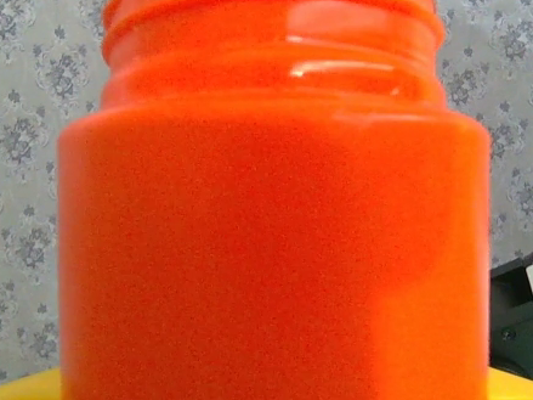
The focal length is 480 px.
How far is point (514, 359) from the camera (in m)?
0.23
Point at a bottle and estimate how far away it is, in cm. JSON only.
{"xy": [276, 246], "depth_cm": 4.8}
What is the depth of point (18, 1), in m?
0.49
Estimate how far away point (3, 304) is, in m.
0.55
